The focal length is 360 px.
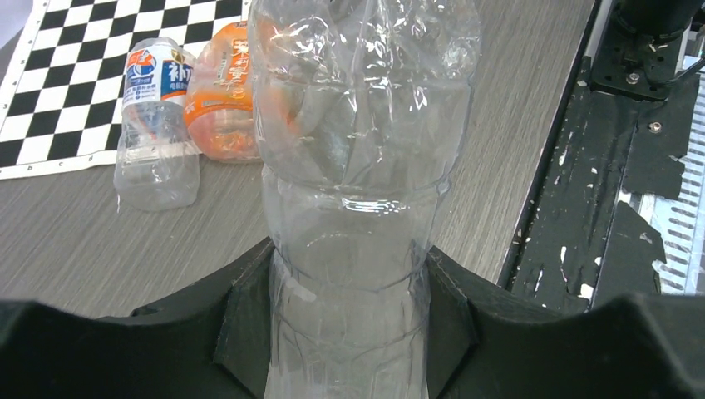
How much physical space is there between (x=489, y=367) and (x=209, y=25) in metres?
0.52

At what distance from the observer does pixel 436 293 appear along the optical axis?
4.16 inches

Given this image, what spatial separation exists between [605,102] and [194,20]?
0.50m

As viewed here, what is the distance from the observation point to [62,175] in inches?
15.61

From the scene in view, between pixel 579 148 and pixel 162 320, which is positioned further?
pixel 579 148

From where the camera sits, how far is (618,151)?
334 millimetres

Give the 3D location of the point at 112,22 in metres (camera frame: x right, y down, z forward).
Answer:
(-0.330, -0.245, 0.489)

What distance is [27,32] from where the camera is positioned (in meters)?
0.50

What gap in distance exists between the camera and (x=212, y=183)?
1.217 ft

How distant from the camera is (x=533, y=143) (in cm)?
34.9

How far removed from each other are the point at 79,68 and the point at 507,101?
527 mm

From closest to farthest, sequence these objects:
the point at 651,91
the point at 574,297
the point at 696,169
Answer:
the point at 574,297
the point at 696,169
the point at 651,91

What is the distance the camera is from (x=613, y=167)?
0.33 meters

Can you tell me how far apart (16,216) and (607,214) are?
1.936ft

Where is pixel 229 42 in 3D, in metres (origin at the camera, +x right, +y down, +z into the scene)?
(-0.128, -0.164, 0.371)

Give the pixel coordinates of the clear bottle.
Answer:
(349, 209)

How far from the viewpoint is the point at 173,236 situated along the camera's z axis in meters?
0.35

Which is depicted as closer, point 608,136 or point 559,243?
point 559,243
